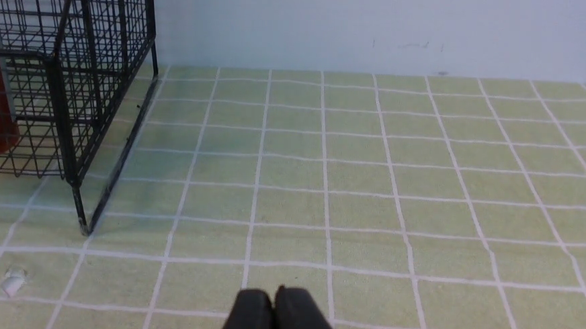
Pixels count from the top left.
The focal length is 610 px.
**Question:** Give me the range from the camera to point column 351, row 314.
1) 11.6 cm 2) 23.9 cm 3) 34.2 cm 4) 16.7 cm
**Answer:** 3

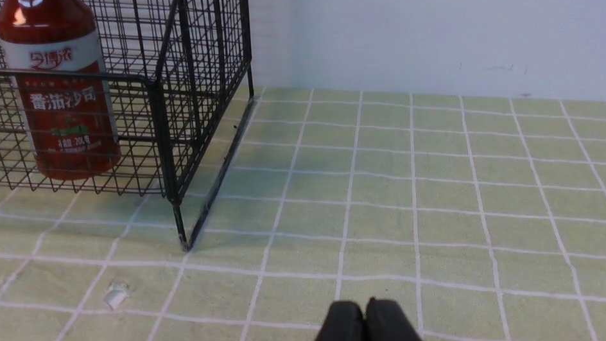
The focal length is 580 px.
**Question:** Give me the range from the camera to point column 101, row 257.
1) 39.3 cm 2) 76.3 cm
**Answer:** 1

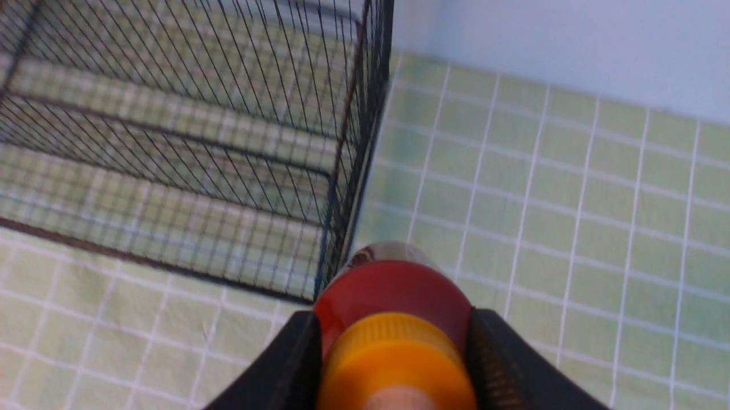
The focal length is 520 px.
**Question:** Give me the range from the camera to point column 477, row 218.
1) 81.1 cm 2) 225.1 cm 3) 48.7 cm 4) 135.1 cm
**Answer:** 3

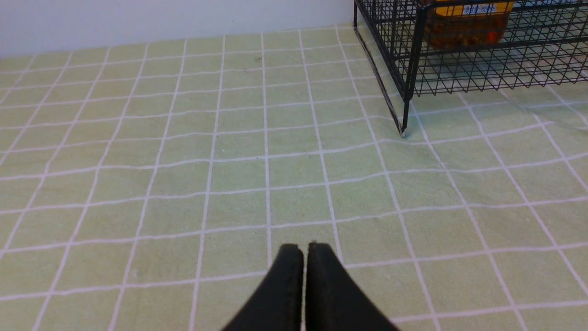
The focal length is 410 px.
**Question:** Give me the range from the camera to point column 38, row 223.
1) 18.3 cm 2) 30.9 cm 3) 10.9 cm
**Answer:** 2

